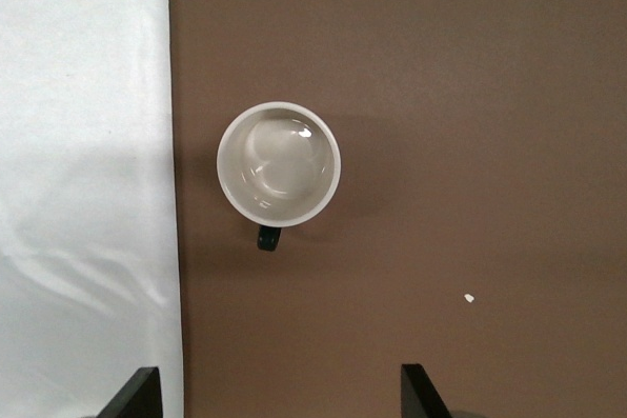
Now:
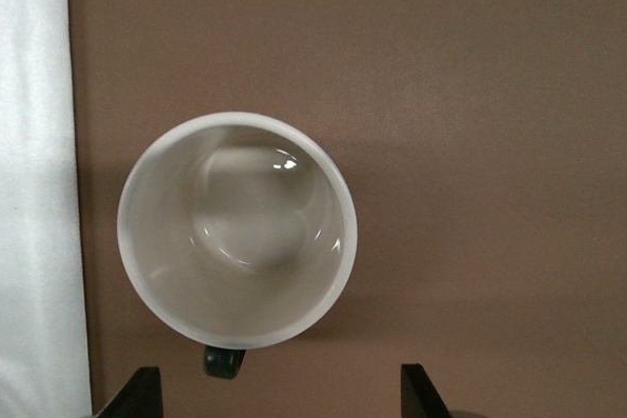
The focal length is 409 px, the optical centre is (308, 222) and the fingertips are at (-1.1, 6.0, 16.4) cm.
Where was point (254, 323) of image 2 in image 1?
[284, 216]
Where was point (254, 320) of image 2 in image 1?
[284, 215]
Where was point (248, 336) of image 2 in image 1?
[282, 221]
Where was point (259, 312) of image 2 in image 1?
[287, 213]
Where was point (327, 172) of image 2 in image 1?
[327, 136]
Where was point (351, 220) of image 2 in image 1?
[338, 164]
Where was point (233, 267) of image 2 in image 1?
[269, 194]
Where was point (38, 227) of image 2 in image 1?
[150, 171]
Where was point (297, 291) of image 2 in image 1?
[307, 203]
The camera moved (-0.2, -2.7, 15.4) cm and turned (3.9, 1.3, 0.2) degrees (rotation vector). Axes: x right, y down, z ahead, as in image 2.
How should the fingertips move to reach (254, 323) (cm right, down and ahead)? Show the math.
Match in image 1: (284, 216)
Lens distortion: small
With the camera's turn undone = (284, 216) rotated by (-3.9, -1.3, -0.2) degrees = (275, 244)
Disparity in y = 244 - 323 = -79 px
Pixels from centre = 244 - 222 = 22 px
Depth = (focal length * move down - pixels from centre * move ahead) / disparity = (409 * (-2.7) - 22 * 15.4) / (-79) = (-1104.3 - 338.8) / (-79) = -1443.1 / (-79) = 18.3 cm
Right of the camera = (x - centre x) * depth / focal length = (254 - 308) * 18.3 / 409 = -2.4 cm
Down from the camera = (y - centre y) * depth / focal length = (323 - 222) * 18.3 / 409 = 4.5 cm
From the fingertips = (right, down, depth) - fingertips = (-2.4, 4.5, 18.3) - (-1.1, 6.0, 16.4) = (-1.3, -1.5, 1.9) cm
Between the fingers? no
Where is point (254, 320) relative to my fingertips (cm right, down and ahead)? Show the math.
Match in image 1: (284, 215)
Lens distortion: small
With the camera's turn undone = (284, 215) rotated by (-3.9, -1.3, -0.2) degrees = (275, 243)
Disparity in y = 243 - 320 = -77 px
Pixels from centre = 243 - 222 = 21 px
Depth = (focal length * move down - pixels from centre * move ahead) / disparity = (409 * (-2.7) - 21 * 15.4) / (-77) = (-1104.3 - 323.4) / (-77) = -1427.7 / (-77) = 18.5 cm
Right of the camera = (x - centre x) * depth / focal length = (254 - 308) * 18.5 / 409 = -2.4 cm
Down from the camera = (y - centre y) * depth / focal length = (320 - 222) * 18.5 / 409 = 4.4 cm
From the fingertips = (right, down, depth) - fingertips = (-2.4, 4.4, 18.5) - (-1.1, 6.0, 16.4) = (-1.3, -1.6, 2.1) cm
Between the fingers? no
